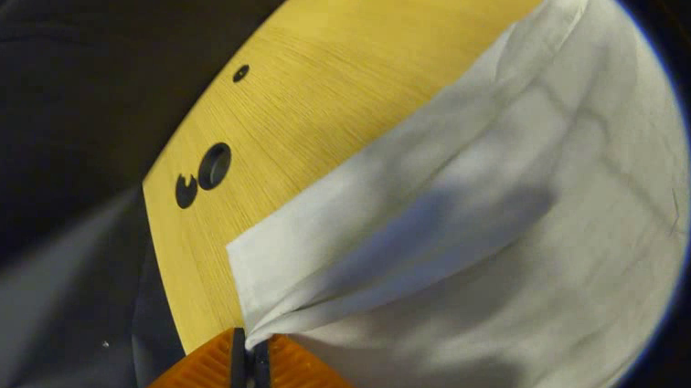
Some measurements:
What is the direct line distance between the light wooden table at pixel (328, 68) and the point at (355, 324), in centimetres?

24 cm

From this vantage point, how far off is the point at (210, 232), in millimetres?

253 mm

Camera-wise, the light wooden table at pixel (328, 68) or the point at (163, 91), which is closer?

the light wooden table at pixel (328, 68)

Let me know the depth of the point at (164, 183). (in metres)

0.33 m

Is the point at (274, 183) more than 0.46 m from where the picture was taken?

no

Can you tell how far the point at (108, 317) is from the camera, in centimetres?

31 cm

